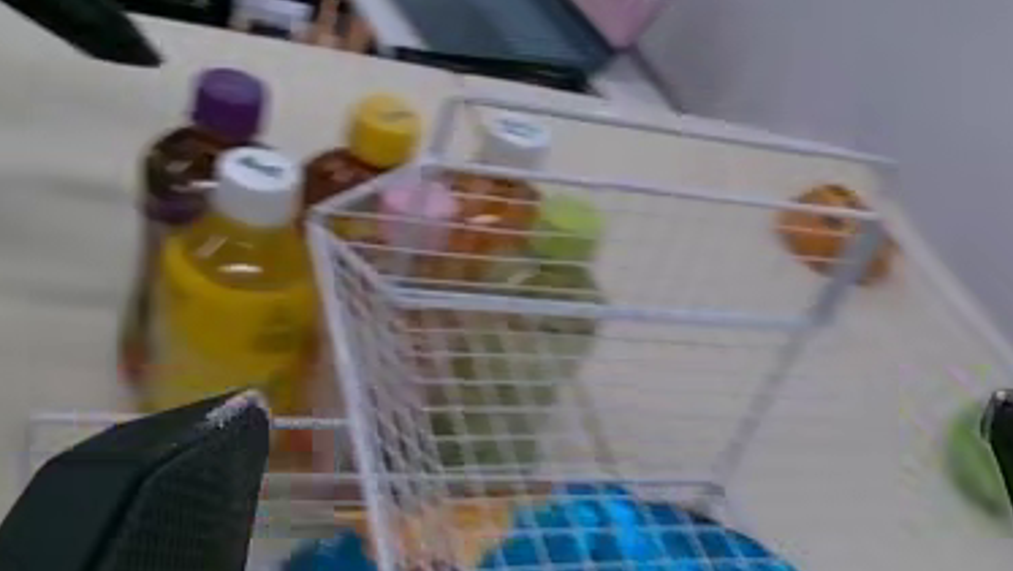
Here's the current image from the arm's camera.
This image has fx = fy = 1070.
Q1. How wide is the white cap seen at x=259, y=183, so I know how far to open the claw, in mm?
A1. 29mm

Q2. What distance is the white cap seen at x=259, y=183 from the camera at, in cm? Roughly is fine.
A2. 37cm

